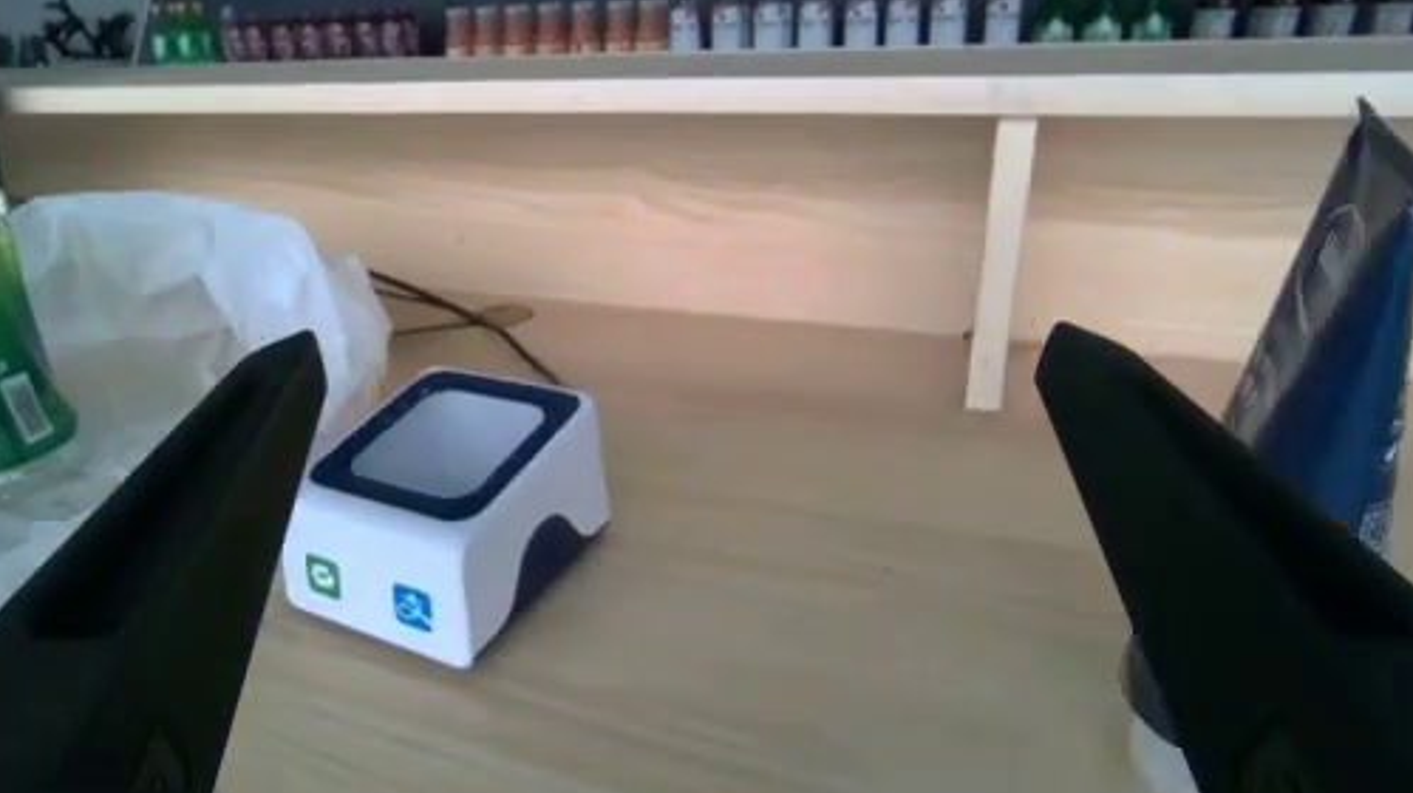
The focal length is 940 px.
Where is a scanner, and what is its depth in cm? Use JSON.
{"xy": [437, 516], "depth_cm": 35.6}
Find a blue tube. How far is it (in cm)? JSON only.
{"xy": [1335, 312], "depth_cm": 20.5}
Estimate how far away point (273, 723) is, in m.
0.35
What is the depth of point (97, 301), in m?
0.61
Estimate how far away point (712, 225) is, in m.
0.67
